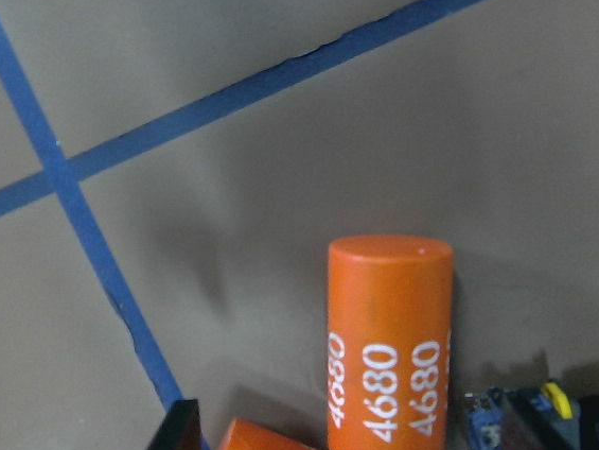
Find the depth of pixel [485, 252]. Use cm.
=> The distance between the lens and pixel [485, 252] is 20.1 cm.
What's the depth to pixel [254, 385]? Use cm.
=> The camera sees pixel [254, 385] at a depth of 21.3 cm.
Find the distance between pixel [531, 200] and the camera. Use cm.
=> Pixel [531, 200] lies at roughly 19.7 cm from the camera.
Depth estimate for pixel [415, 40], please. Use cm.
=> The distance between the camera and pixel [415, 40] comes out to 18.9 cm.
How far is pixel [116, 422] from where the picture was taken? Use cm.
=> Looking through the camera, pixel [116, 422] is about 21.7 cm away.
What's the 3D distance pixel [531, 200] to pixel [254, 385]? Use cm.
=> Pixel [531, 200] and pixel [254, 385] sit about 14.0 cm from each other.
